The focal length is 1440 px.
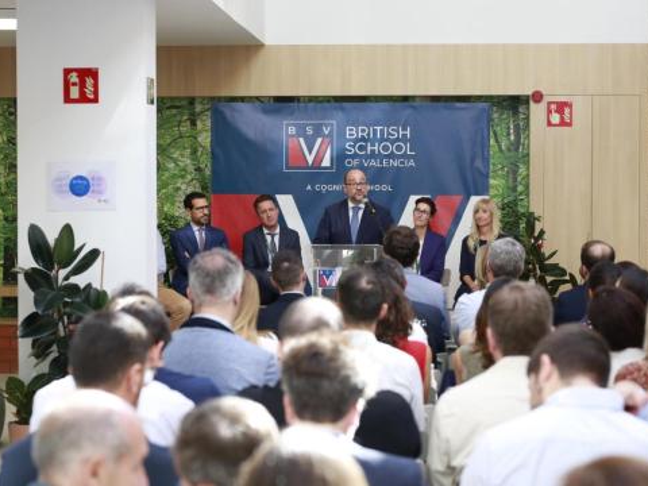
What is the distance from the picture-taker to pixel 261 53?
518 inches

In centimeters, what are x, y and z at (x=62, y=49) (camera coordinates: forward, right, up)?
(912, -165, 122)

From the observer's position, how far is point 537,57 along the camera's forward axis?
1294cm

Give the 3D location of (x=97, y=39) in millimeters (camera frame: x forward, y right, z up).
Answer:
(9121, -1425, 1280)

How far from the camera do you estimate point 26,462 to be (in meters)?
3.78

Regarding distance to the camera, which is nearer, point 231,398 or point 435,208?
point 231,398

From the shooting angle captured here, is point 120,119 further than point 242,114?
No

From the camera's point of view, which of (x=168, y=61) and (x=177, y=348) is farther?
(x=168, y=61)

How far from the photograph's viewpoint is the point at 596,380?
12.2 feet

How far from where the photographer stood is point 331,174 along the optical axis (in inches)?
520

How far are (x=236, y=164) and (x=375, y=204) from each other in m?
1.38

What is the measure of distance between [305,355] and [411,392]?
6.08 feet

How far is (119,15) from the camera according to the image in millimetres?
9111

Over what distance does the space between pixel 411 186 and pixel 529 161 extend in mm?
1102

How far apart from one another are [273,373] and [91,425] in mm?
2223

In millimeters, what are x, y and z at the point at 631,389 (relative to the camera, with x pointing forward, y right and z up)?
(3958, 844, -402)

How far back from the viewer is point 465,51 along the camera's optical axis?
13.0m

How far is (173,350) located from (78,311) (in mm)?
3590

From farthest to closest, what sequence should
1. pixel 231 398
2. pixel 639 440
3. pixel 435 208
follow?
pixel 435 208, pixel 639 440, pixel 231 398

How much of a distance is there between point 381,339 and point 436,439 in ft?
4.10

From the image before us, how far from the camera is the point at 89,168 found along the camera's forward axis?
915 centimetres

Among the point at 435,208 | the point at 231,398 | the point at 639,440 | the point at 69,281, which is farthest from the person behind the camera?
the point at 435,208

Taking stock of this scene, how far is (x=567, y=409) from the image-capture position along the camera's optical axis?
3625mm
